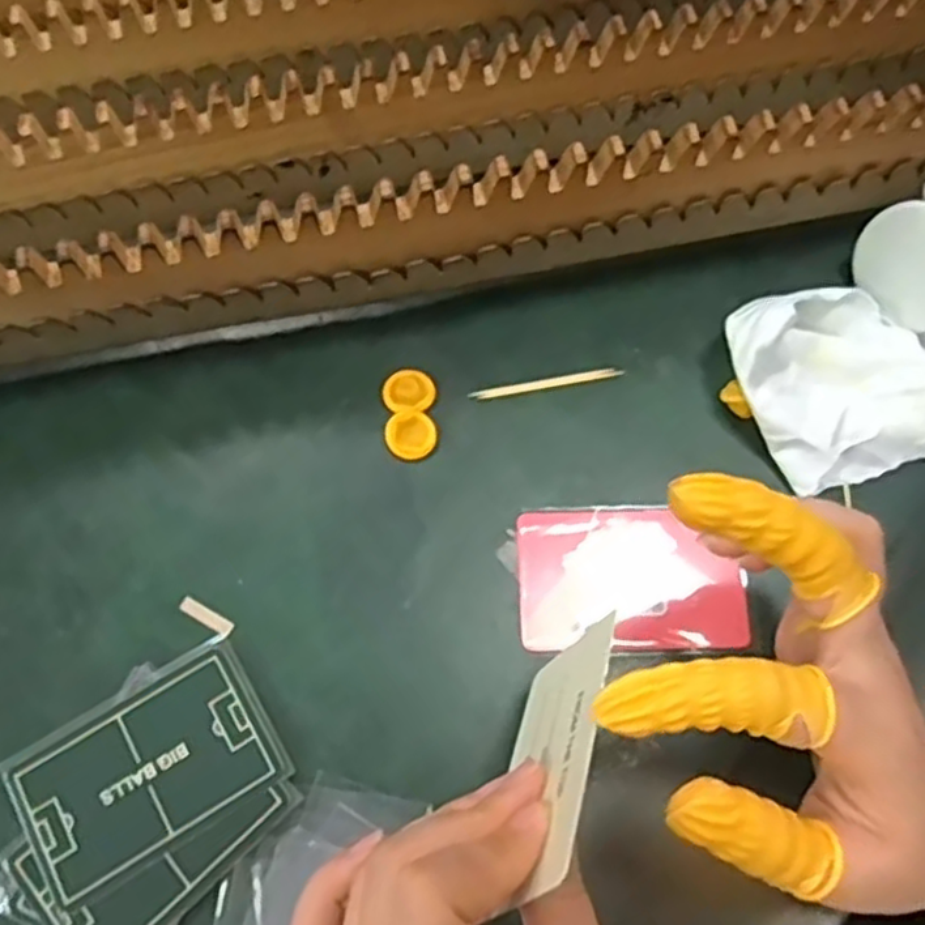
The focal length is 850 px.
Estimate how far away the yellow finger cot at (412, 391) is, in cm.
35.7
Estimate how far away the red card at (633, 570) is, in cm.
33.0
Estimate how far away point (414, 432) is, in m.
0.346
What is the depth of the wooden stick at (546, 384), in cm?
35.9
